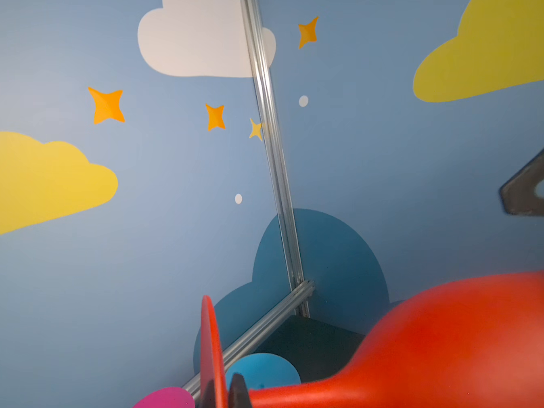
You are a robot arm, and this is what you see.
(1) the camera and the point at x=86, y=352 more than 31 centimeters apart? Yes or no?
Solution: yes
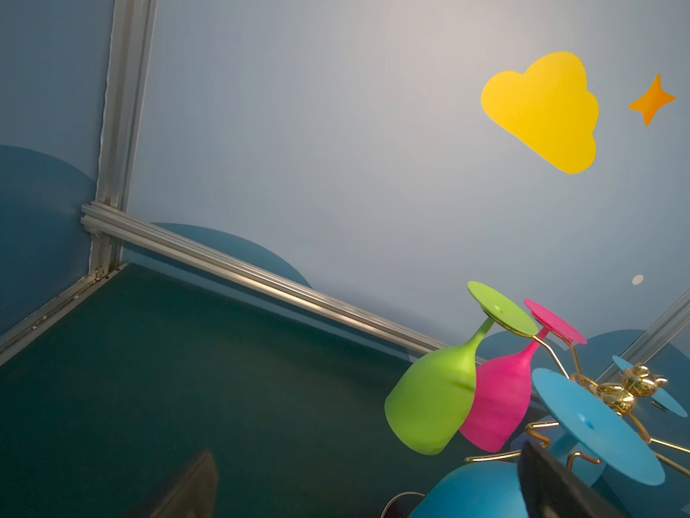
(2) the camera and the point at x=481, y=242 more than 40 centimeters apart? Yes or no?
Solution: yes
